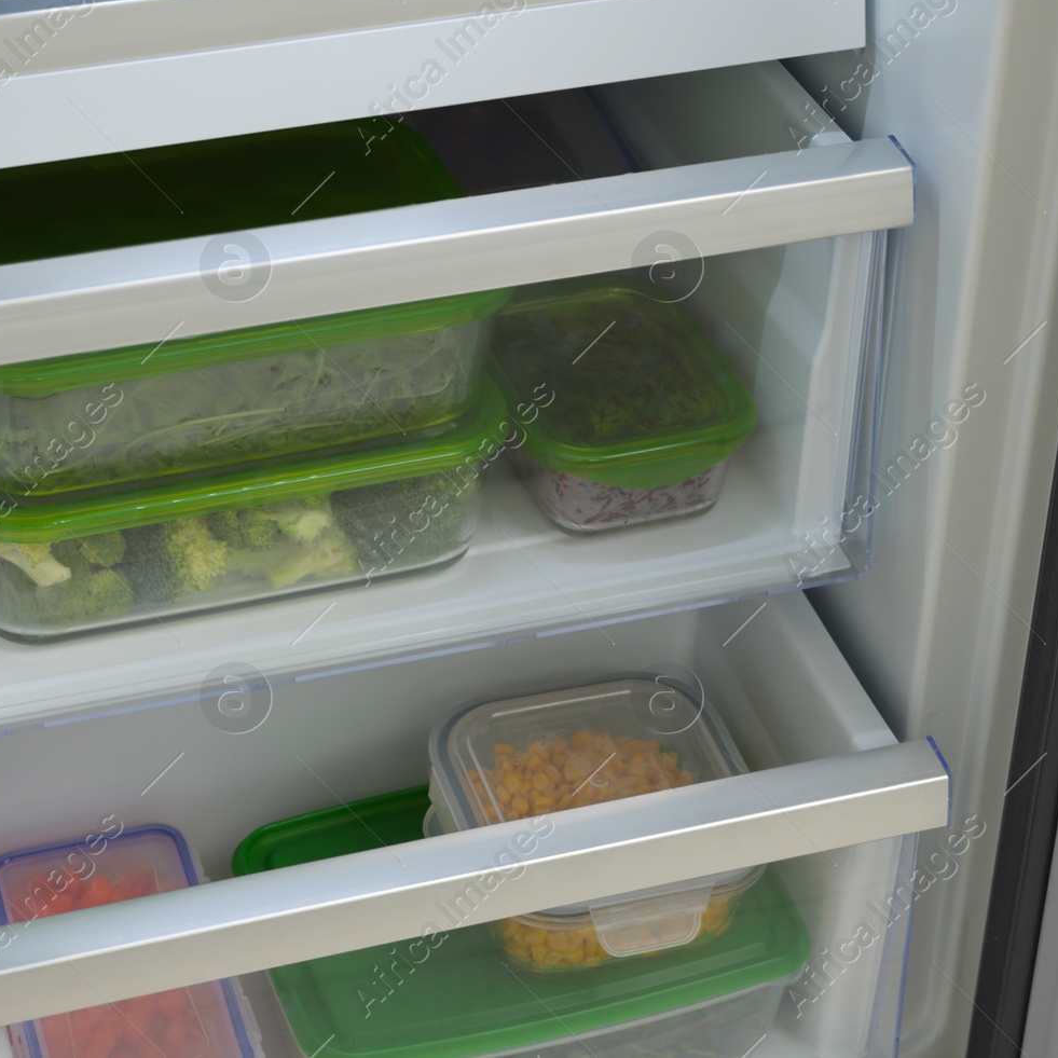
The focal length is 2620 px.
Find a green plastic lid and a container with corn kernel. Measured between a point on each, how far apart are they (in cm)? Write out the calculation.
Green plastic lid: at (180, 491), depth ≈ 90.0 cm
Container with corn kernel: at (586, 773), depth ≈ 102.7 cm
Gap across the image ≈ 18.3 cm
Depth gap = 102.7 - 90.0 = 12.7 cm
Straight-line distance = √(gap across the image² + depth gap²) = √(18.3² + 12.7²) = 22.3 cm
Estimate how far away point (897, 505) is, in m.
0.944
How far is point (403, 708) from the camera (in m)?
1.073
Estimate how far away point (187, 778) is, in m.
1.051
